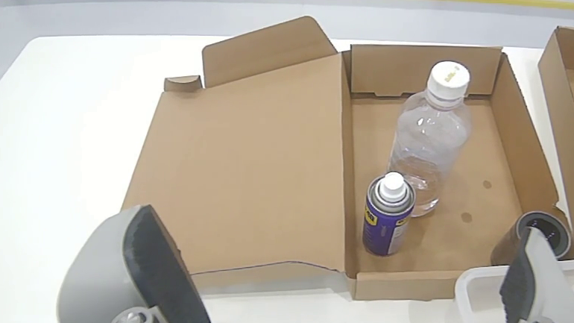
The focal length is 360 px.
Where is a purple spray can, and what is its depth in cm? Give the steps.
Location: (384, 218)
Opposite edges: (365, 206), (408, 222)
Span in pixels = √((408 − 365)² + (222 − 206)²) = 46 px
Real span ≈ 4.2 cm
Distance from the camera = focal length × real span ÷ span in pixels = 360 × 4.2 ÷ 46 = 32.9 cm
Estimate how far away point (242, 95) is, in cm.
48.4
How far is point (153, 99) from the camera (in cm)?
52.0
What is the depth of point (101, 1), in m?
2.166
